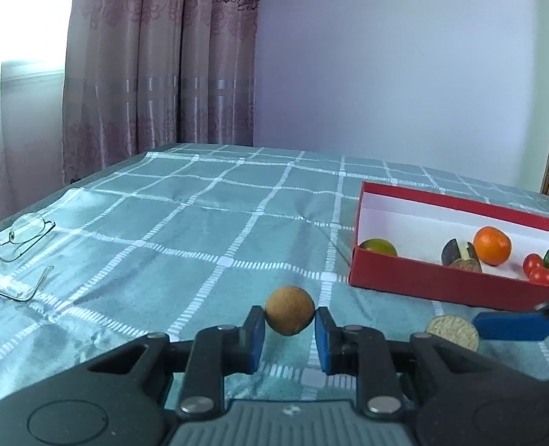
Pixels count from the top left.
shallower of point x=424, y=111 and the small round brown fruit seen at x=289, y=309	the small round brown fruit seen at x=289, y=309
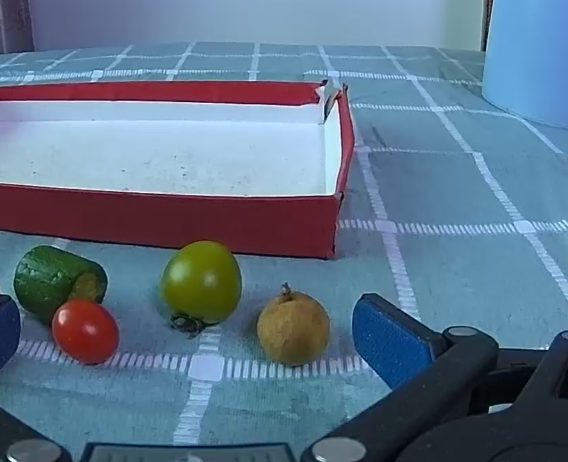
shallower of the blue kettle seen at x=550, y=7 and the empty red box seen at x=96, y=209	the empty red box
